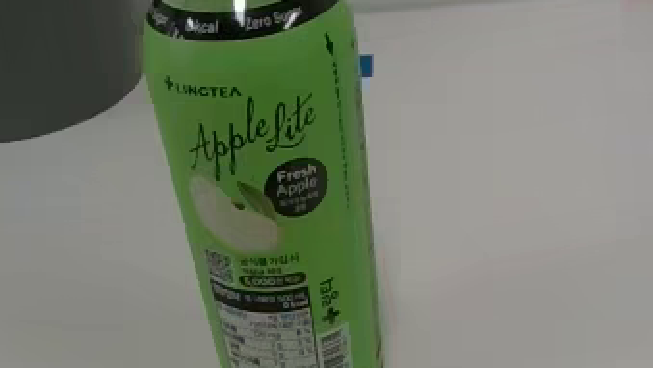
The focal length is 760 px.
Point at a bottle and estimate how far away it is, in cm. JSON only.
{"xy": [253, 78], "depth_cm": 19.3}
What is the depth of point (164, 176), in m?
0.444
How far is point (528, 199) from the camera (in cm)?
39.4
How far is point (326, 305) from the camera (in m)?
0.242
